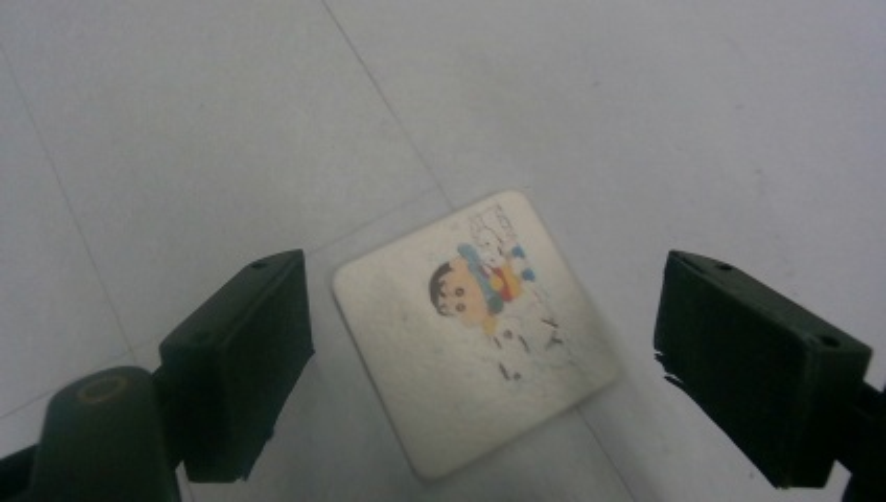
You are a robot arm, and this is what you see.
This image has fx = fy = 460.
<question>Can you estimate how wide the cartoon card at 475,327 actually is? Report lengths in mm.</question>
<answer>about 58 mm</answer>
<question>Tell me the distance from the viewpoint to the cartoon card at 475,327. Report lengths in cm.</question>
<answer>about 11.6 cm</answer>
